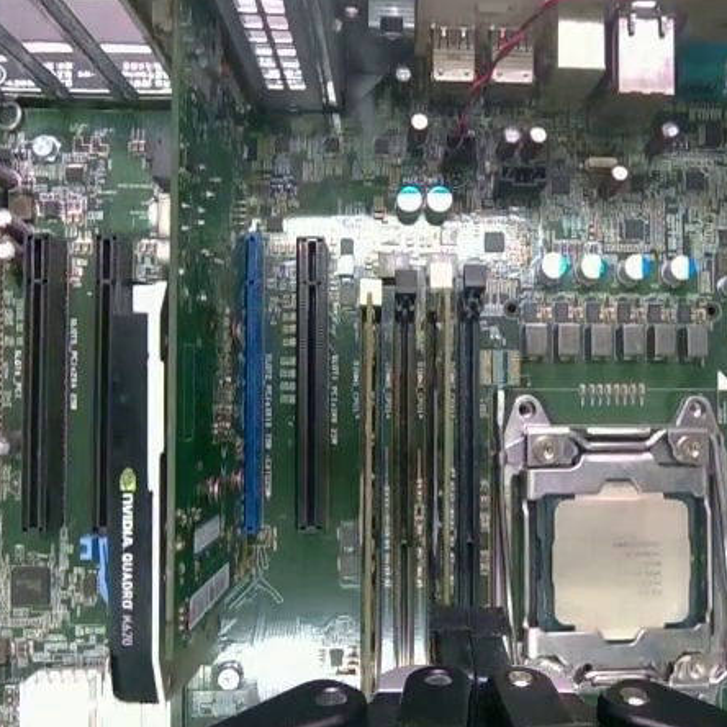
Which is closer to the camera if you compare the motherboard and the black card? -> black card
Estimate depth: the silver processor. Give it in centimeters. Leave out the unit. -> 20.1
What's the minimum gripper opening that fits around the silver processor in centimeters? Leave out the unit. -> 4.4
